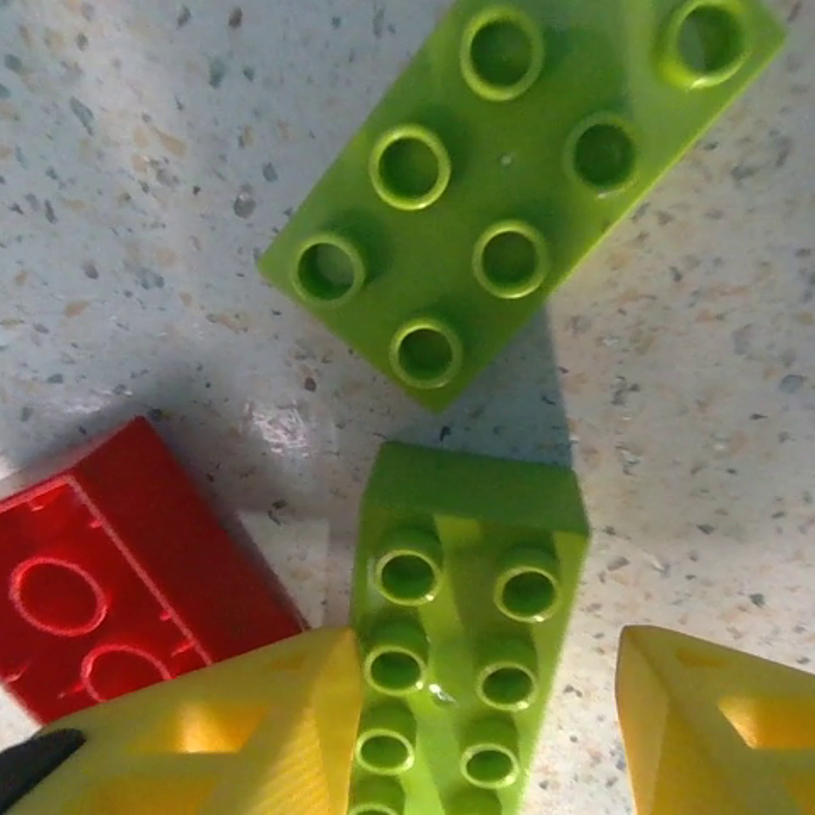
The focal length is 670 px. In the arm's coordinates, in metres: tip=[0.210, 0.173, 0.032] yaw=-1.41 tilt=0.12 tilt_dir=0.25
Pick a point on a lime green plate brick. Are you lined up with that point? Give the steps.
Lime green plate brick: at (537, 114)
Going straight down, the gripper lands at: (487, 661)
Offset right in the image ≈ 0.006 m
Offset up in the image ≈ 0.071 m
Image right, in the arm's axes = (cos(yaw), sin(yaw)) = (cos(-1.41), sin(-1.41)) = (0.160, -0.987)
Image up, in the arm's axes = (-sin(yaw), cos(yaw)) = (0.987, 0.160)
Move = offset right * image right + offset up * image up = 0.006 * (0.160, -0.987) + 0.071 * (0.987, 0.160) = (0.071, 0.005) m
Target = tip + move = (0.210, 0.173) + (0.071, 0.005) = (0.281, 0.178) m
Distance to move = sqrt(0.071^2 + 0.005^2) = 0.071 m
Lined up (within 0.02 m)? 0.071 >= 0.02, so no
